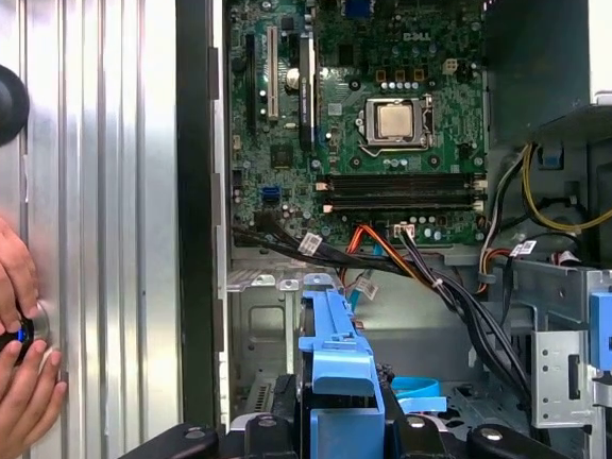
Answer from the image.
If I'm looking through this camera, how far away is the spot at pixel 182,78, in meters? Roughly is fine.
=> Around 0.25 meters.
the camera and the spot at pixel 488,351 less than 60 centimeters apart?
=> Yep.
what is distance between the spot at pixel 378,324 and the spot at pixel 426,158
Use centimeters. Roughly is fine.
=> About 17 centimeters apart.
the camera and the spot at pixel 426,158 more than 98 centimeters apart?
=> Nope.
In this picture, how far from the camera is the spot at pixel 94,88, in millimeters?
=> Somewhere near 421 millimeters.
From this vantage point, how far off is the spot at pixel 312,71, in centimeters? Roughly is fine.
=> The depth is 33 centimeters.
